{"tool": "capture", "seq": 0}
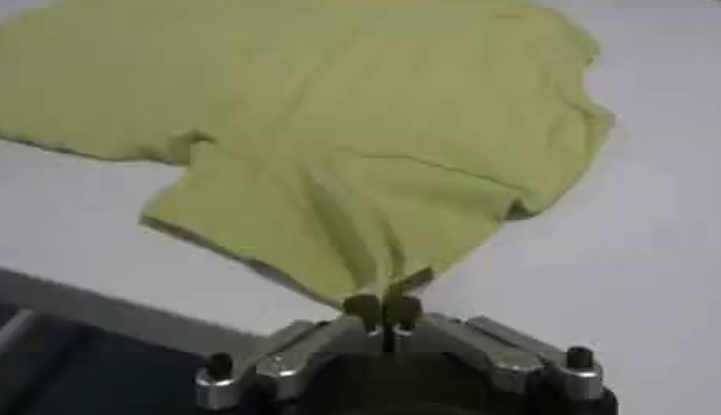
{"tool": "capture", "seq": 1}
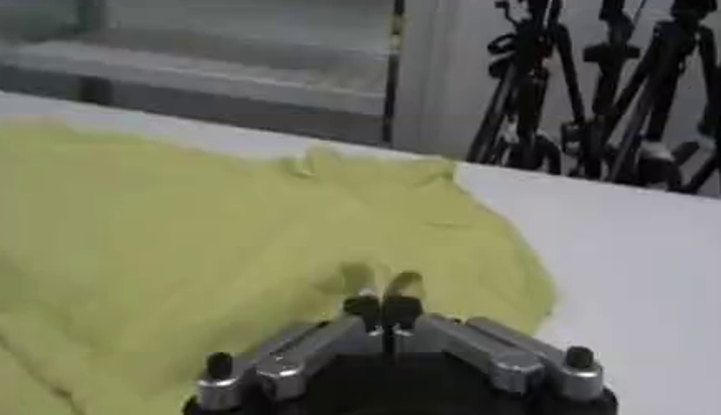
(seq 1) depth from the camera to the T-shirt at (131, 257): 14in
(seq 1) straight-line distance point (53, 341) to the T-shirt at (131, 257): 3in
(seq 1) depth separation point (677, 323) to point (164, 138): 9in
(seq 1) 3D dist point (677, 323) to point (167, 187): 15in
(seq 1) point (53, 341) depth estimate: 11in
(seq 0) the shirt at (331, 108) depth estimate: 15in
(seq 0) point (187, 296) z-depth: 9in
